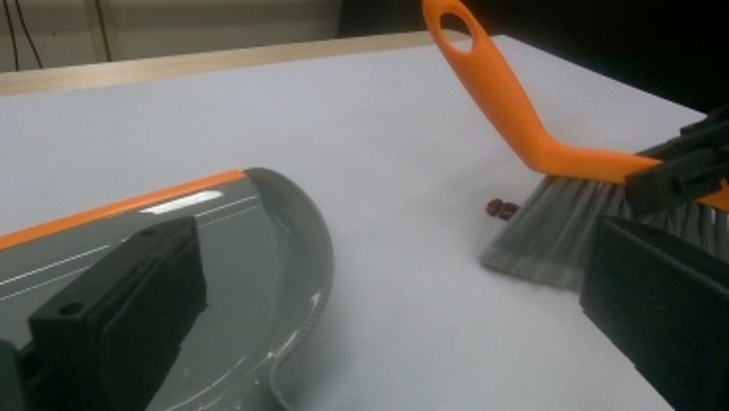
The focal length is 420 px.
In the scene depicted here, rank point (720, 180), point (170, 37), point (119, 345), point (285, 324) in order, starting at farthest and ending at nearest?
point (170, 37), point (720, 180), point (285, 324), point (119, 345)

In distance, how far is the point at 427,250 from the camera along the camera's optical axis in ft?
0.801

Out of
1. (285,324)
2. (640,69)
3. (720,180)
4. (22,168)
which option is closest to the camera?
(285,324)

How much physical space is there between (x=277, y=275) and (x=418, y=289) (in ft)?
0.237

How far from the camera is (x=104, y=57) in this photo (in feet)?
4.152

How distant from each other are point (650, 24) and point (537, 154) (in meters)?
0.732

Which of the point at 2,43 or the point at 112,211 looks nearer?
the point at 112,211

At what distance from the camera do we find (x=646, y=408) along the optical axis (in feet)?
0.620

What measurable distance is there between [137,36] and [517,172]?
4.512 ft

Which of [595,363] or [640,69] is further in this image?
[640,69]

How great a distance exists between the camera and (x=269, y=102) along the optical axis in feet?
1.172

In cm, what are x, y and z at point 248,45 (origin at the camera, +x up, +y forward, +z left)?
(60.2, 157.0, 43.8)

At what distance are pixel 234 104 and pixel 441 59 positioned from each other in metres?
0.291

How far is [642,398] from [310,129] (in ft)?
0.862

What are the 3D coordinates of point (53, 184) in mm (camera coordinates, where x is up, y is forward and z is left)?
(12, 232, 177)

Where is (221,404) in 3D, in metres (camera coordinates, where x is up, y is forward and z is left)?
(-0.074, 0.155, 0.054)

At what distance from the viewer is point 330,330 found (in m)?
0.191

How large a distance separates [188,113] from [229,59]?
7.00 inches

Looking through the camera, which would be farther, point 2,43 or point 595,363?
point 2,43

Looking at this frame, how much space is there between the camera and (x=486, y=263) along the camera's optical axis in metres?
0.244

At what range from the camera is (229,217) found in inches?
9.18

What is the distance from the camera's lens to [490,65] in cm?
21.3

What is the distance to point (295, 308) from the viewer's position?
196mm
